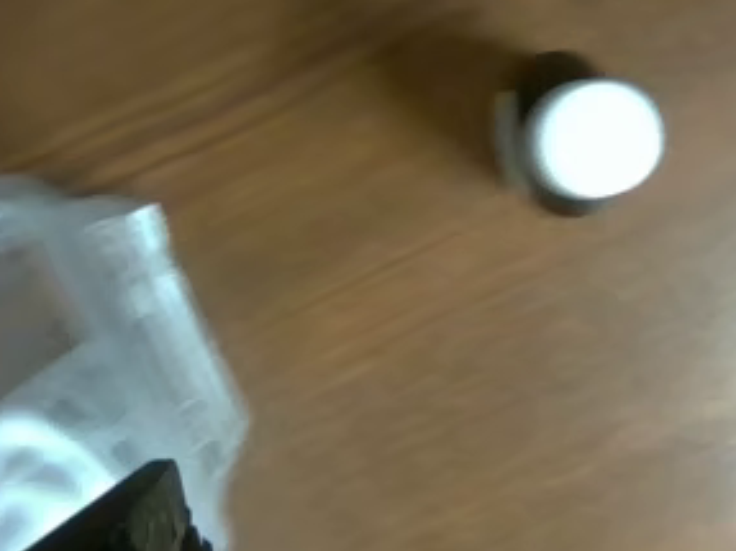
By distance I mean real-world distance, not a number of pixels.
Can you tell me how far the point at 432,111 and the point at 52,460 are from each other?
0.175 m

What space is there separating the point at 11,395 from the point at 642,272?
25.5 cm

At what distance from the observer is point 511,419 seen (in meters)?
0.336

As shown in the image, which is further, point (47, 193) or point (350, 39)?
point (47, 193)

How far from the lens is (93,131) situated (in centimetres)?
32.8

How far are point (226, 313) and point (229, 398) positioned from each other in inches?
1.29

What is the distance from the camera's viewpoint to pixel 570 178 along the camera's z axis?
0.207 metres

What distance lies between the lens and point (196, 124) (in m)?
0.325

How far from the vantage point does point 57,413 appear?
0.253 meters

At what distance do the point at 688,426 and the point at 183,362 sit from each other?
198 millimetres

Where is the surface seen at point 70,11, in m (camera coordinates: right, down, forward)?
(-0.113, -0.101, 0.321)

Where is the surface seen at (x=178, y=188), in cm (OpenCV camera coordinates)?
(-7.3, -3.4, 33.0)

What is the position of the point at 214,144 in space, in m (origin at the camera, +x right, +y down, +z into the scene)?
(-0.059, -0.051, 0.325)

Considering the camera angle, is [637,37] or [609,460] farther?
[609,460]

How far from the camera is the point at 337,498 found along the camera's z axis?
348 mm

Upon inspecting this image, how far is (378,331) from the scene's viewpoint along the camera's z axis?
33.4 centimetres

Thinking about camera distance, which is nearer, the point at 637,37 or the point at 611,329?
the point at 637,37

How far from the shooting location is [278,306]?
0.335 m

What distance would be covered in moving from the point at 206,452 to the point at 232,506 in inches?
3.42

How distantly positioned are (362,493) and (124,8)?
212 mm

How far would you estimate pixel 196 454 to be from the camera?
0.853 ft
